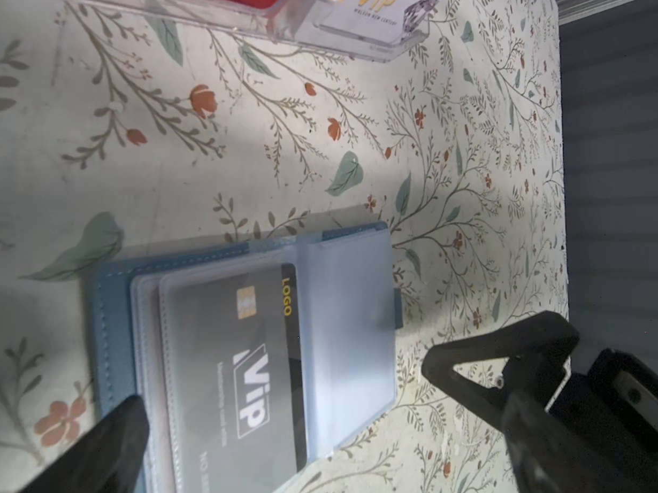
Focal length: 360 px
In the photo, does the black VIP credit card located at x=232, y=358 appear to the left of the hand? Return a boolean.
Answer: True
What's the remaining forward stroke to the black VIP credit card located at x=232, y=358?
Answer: About 0.037 meters
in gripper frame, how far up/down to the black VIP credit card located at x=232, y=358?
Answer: 0.021 meters down
